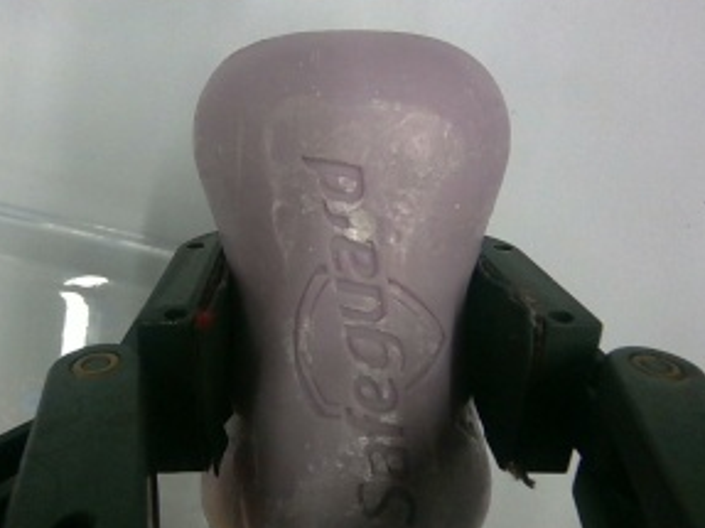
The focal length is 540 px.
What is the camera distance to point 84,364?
0.065 m

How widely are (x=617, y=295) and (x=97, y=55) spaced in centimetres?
16.7

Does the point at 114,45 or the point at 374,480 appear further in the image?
the point at 114,45

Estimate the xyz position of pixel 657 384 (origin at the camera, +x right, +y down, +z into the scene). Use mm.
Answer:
(36, 14, 68)

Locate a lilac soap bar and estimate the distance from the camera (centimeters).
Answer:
(352,320), 6.9 centimeters

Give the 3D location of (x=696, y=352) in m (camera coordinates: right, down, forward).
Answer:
(0.101, 0.026, 0.169)

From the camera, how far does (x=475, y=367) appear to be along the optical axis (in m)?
0.084

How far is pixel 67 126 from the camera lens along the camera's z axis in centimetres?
14.7

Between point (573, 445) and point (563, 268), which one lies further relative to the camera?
point (563, 268)

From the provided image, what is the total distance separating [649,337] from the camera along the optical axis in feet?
0.549

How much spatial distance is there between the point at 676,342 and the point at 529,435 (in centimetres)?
11.6

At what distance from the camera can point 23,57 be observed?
0.144 meters

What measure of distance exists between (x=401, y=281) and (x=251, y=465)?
0.109ft

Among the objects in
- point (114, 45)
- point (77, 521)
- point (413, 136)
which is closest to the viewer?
point (77, 521)

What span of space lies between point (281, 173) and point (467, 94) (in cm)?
2.7

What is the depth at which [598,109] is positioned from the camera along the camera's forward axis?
15.9 cm

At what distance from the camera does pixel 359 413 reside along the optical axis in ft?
0.230

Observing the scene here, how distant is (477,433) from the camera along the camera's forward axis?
0.083 meters
